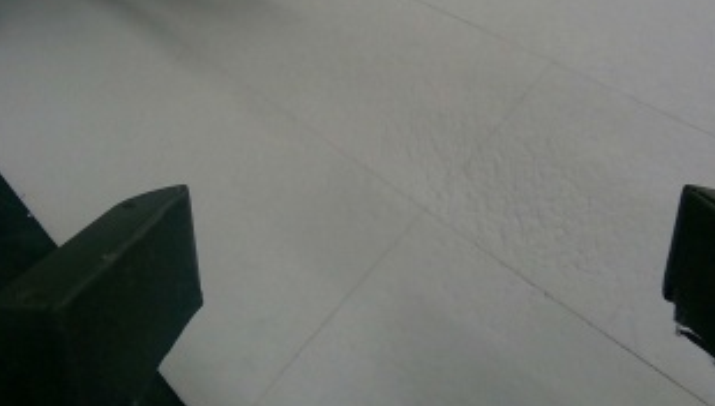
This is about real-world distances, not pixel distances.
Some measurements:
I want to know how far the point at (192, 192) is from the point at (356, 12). 12.4 cm
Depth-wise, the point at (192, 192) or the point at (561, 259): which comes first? the point at (561, 259)
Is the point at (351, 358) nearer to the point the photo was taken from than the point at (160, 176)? yep
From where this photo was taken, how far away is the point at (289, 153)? 22.5 cm
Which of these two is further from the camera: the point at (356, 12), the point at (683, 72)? the point at (356, 12)
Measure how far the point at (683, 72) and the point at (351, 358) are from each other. 18.2 cm
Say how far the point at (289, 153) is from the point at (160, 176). 6.1 cm
